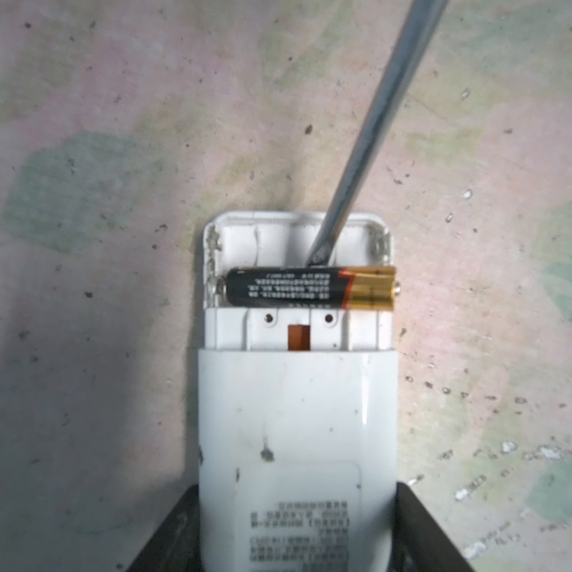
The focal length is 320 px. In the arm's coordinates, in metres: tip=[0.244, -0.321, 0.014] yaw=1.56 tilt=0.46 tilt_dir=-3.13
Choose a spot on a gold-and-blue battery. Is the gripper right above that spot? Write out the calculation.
Gold-and-blue battery: at (353, 287)
Where the gripper would land: (292, 498)
Offset right in the picture ≈ 0.015 m
Offset up in the picture ≈ 0.057 m
Picture right, in the arm's axes = (cos(yaw), sin(yaw)) = (cos(1.56), sin(1.56)) = (0.011, 1.000)
Picture up, in the arm's axes = (-sin(yaw), cos(yaw)) = (-1.000, 0.011)
Move = offset right × picture right + offset up × picture up = 0.015 × (0.011, 1.000) + 0.057 × (-1.000, 0.011) = (-0.057, 0.016) m
Target = tip + move = (0.244, -0.321) + (-0.057, 0.016) = (0.187, -0.305) m
Length of the move = √((-0.057)² + 0.016²) = 0.059 m
Lined up (within 0.02 m)? 0.059 ≥ 0.02, so no
